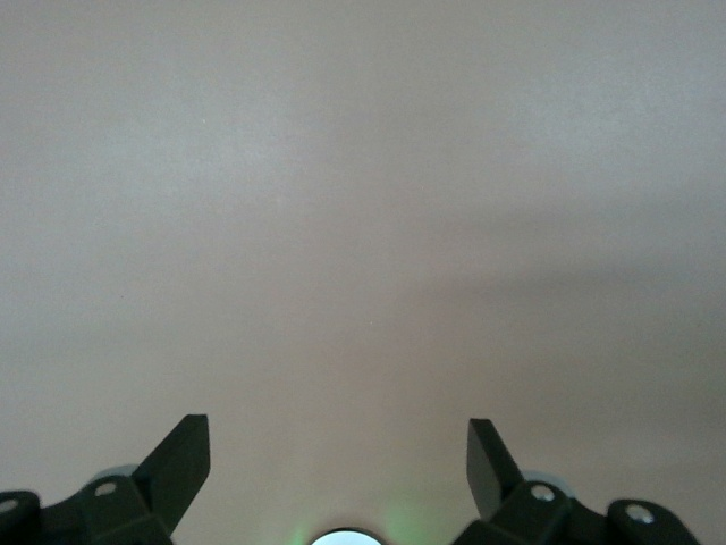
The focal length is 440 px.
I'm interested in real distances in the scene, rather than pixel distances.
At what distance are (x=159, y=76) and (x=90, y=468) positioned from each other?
0.585 meters

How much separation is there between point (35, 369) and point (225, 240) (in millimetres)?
350

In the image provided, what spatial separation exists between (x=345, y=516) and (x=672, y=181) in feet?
2.215

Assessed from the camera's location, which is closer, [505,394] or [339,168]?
[339,168]

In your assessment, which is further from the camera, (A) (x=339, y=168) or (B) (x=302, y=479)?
(B) (x=302, y=479)

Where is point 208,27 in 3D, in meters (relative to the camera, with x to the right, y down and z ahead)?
(-0.197, -0.311, 0.543)

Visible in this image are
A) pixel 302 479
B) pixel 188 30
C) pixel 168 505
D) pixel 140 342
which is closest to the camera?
pixel 168 505

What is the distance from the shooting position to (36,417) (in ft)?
2.148

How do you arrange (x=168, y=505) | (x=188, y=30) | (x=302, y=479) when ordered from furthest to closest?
(x=302, y=479), (x=188, y=30), (x=168, y=505)

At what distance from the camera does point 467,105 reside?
560 millimetres

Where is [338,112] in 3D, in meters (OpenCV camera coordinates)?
(-0.036, -0.211, 0.563)

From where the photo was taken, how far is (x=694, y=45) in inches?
21.33

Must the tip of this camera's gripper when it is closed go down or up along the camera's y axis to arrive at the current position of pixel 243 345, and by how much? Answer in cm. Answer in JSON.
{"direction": "down", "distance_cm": 3.5}

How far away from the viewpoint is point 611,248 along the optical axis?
596 mm

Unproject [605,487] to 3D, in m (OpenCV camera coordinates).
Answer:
(0.367, 0.323, 0.671)

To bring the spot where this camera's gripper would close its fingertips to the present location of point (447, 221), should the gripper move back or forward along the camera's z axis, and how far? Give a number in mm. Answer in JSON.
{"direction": "forward", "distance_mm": 427}

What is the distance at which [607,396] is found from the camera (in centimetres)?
64.0

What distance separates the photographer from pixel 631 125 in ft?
1.846

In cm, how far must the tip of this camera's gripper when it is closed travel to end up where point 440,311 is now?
46.6

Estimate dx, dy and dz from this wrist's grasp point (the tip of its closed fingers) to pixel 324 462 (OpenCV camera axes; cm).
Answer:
(-5.3, 22.0, 50.3)

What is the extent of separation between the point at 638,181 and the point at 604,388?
0.297 meters

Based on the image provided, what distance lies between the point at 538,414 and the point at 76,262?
0.695m

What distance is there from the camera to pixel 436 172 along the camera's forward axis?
1.895ft

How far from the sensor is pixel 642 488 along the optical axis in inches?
26.36

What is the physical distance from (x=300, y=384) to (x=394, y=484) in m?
0.217

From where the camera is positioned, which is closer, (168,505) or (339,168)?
(168,505)

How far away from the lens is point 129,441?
0.662m
